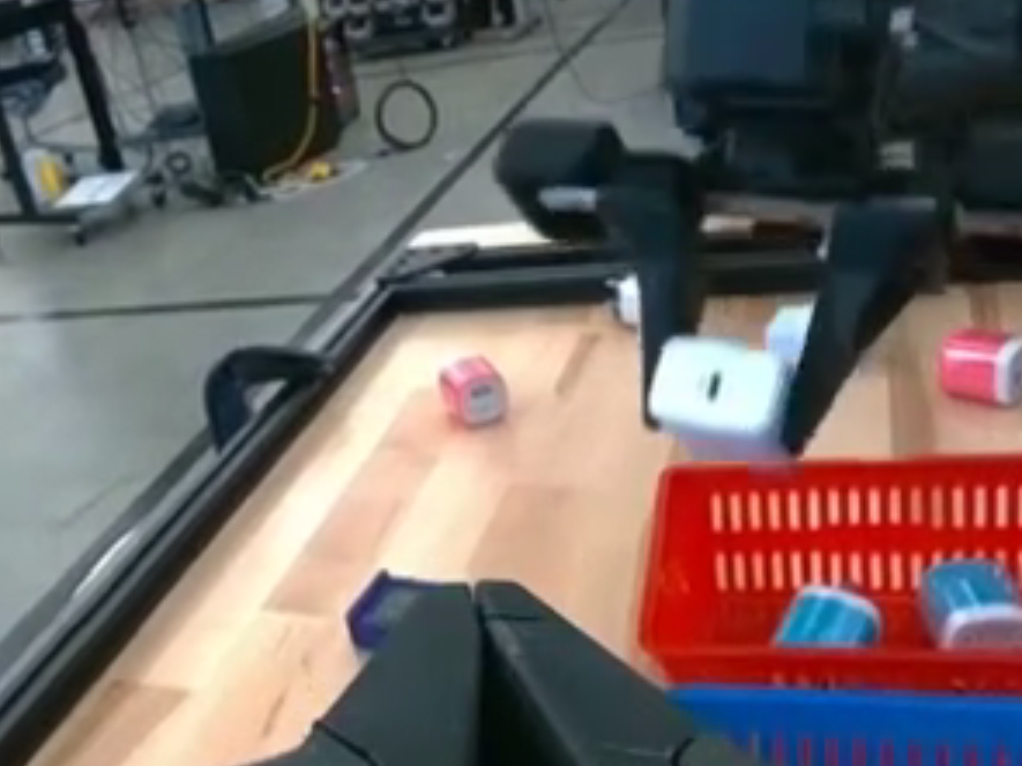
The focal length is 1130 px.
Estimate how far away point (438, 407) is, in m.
0.66
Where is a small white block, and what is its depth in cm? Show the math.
Location: (718, 379)
Edge pixels: (649, 395), (784, 402)
Span in the image = sqrt((784 - 649)^2 + (402 - 395)^2) = 135 px
Physical span ≈ 4.2 cm
Distance from the camera = focal length * physical span / span in the image = 1130 * 4.2 / 135 = 35.2 cm
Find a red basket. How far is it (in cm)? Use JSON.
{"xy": [763, 528], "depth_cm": 43.0}
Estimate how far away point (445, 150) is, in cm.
430.3
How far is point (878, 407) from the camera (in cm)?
55.9
